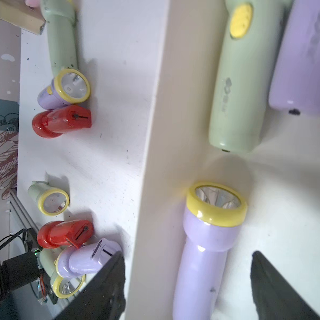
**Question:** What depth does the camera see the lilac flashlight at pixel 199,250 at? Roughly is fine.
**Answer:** 13 cm.

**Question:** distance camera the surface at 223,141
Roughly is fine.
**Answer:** 12 cm.

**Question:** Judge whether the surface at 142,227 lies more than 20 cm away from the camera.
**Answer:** No.

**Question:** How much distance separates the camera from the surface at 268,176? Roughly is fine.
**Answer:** 13 cm.

